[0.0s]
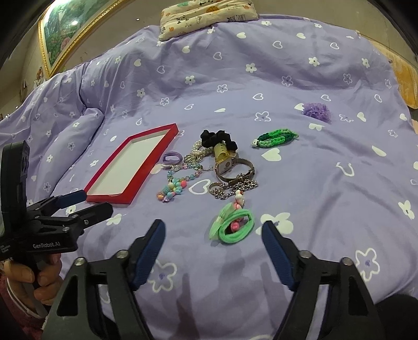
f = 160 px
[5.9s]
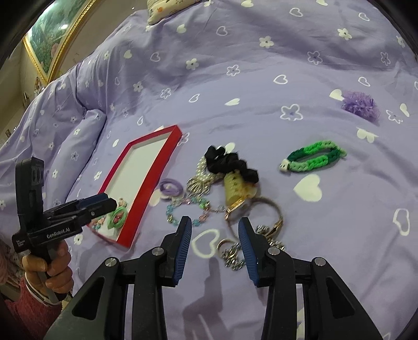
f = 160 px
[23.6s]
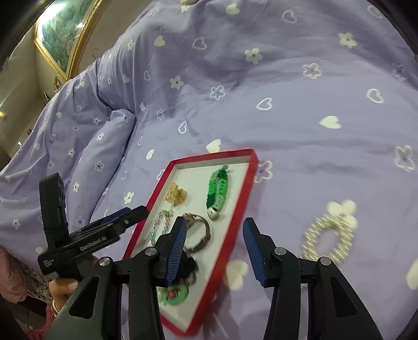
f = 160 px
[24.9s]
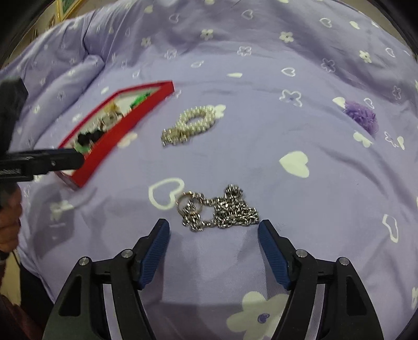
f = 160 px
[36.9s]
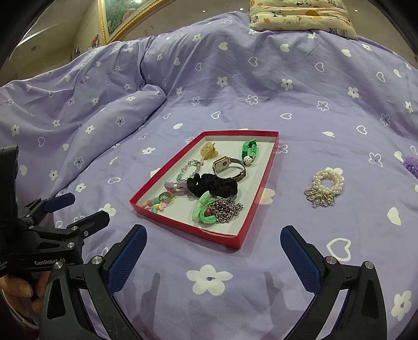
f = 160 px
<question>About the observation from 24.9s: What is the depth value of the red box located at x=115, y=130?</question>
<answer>The z-distance from the camera to the red box located at x=115, y=130 is 21.5cm.</answer>
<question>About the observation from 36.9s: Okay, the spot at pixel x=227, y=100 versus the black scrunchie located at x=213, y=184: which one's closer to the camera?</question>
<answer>Between the black scrunchie located at x=213, y=184 and the spot at pixel x=227, y=100, the nearer to the camera turns out to be the black scrunchie located at x=213, y=184.</answer>
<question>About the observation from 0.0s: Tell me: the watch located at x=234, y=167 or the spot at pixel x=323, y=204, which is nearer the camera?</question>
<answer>For the watch located at x=234, y=167 versus the spot at pixel x=323, y=204, closer to the camera is the spot at pixel x=323, y=204.</answer>
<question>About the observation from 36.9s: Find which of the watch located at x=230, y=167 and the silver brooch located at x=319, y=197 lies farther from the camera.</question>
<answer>Depth comparison of the watch located at x=230, y=167 and the silver brooch located at x=319, y=197: the farther is the watch.</answer>
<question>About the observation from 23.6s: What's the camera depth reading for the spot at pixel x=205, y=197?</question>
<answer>Seen from the camera, the spot at pixel x=205, y=197 lies at a depth of 27.9cm.</answer>
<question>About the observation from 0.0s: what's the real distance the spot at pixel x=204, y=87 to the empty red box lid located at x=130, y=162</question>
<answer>The spot at pixel x=204, y=87 and the empty red box lid located at x=130, y=162 sit about 39.6cm from each other.</answer>
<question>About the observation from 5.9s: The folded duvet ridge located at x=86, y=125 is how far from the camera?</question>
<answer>The folded duvet ridge located at x=86, y=125 lies at roughly 61.5cm from the camera.</answer>
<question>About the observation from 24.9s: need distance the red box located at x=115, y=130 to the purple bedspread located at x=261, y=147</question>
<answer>From the red box located at x=115, y=130 to the purple bedspread located at x=261, y=147 it is 21.9cm.</answer>
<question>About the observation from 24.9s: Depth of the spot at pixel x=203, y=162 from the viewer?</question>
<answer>The z-distance from the camera to the spot at pixel x=203, y=162 is 17.5cm.</answer>
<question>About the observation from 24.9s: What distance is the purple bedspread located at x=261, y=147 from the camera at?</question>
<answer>Measured from the camera, the purple bedspread located at x=261, y=147 is 18.0cm away.</answer>
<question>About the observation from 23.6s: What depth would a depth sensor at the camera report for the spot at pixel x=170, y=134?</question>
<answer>Measured from the camera, the spot at pixel x=170, y=134 is 47.1cm away.</answer>
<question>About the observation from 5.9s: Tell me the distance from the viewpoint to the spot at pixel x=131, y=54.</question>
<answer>The depth at the spot at pixel x=131, y=54 is 41.3cm.</answer>
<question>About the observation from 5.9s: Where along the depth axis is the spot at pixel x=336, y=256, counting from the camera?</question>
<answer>The depth at the spot at pixel x=336, y=256 is 10.6cm.</answer>
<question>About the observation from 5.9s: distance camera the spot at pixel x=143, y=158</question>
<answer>The spot at pixel x=143, y=158 lies at roughly 39.4cm from the camera.</answer>
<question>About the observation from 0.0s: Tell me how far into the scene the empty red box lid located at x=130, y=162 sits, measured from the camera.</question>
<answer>The camera is separated from the empty red box lid located at x=130, y=162 by 42.3cm.</answer>
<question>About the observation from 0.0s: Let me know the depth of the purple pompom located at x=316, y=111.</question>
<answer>Measured from the camera, the purple pompom located at x=316, y=111 is 31.2cm away.</answer>
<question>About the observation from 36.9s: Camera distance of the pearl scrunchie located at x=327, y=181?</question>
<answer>The camera is separated from the pearl scrunchie located at x=327, y=181 by 22.4cm.</answer>
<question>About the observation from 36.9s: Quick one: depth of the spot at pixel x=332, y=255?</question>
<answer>Seen from the camera, the spot at pixel x=332, y=255 lies at a depth of 13.2cm.</answer>
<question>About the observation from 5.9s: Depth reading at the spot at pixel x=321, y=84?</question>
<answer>Looking through the camera, the spot at pixel x=321, y=84 is about 25.9cm away.</answer>
